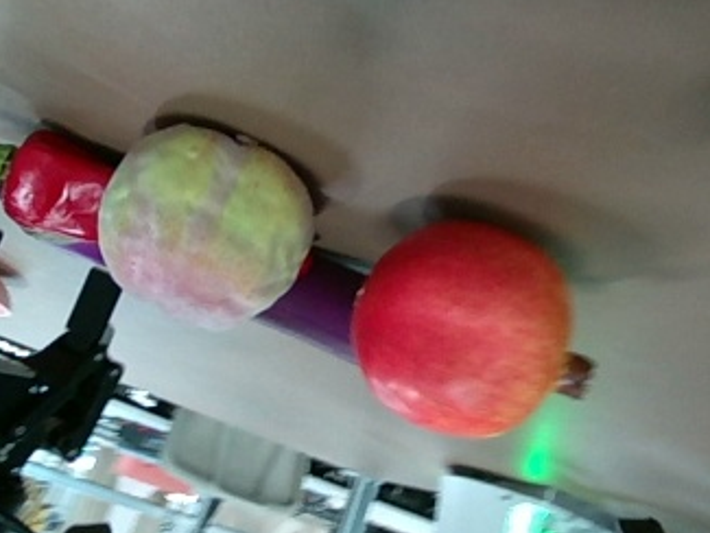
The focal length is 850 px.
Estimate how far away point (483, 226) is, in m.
0.304
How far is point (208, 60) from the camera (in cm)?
26.7
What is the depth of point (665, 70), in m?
0.198
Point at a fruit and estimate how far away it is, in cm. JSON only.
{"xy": [206, 221], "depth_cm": 28.8}
